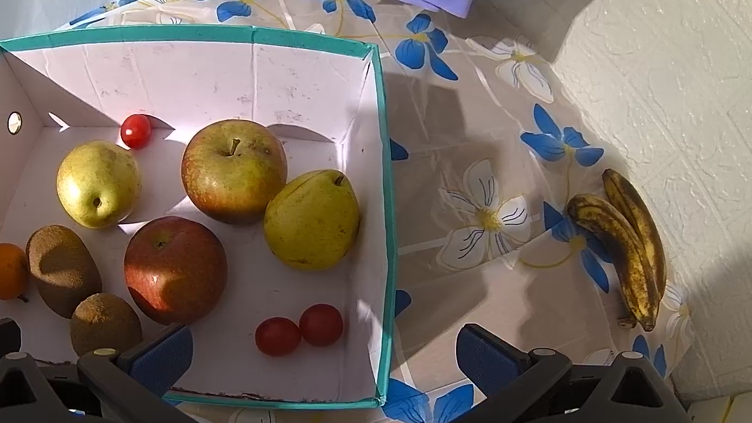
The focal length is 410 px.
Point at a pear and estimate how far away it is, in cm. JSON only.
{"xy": [313, 219], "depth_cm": 22.6}
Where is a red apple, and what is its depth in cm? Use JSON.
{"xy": [174, 258], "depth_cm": 21.9}
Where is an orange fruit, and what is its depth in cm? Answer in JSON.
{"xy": [2, 267], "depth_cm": 21.5}
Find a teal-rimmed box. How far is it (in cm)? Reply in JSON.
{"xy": [71, 83], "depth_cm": 25.9}
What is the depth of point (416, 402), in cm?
25.1
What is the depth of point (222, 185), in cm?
24.2
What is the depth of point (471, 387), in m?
0.259
